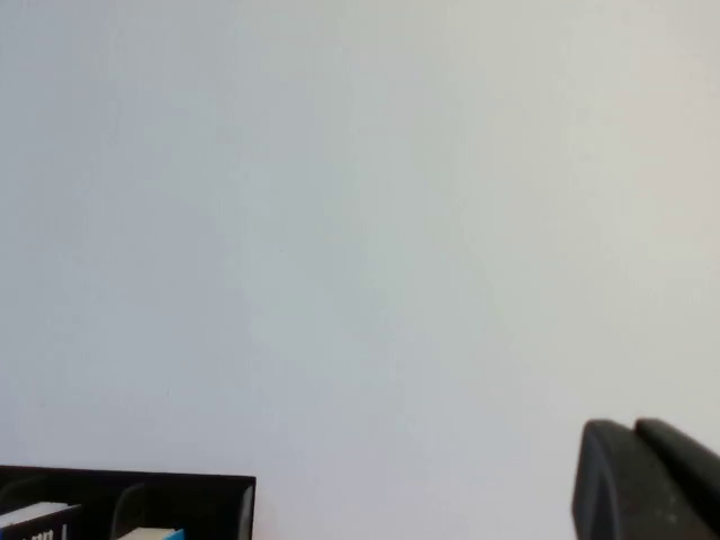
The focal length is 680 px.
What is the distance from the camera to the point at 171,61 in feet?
1.926

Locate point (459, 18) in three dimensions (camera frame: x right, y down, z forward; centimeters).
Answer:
(8.6, -22.5, 58.1)

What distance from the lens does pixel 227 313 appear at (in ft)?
1.891

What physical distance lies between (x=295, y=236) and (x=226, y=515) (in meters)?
0.231

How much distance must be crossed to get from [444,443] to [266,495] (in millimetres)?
153

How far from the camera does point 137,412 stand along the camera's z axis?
57.4cm

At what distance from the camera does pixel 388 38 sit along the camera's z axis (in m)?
0.582

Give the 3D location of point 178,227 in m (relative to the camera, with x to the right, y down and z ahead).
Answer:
(-0.153, -0.049, 0.582)

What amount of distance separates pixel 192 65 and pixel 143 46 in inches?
1.81

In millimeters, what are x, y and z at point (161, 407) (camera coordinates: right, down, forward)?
(-164, 103, 573)

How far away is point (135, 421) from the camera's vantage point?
0.574 metres

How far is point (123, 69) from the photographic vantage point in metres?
0.588

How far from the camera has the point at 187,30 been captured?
58.8 centimetres

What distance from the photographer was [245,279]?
578mm

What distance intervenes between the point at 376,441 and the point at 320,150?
249 millimetres

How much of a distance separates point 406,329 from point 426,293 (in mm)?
35

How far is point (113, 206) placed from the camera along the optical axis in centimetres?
58.6

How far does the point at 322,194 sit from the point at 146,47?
7.72 inches
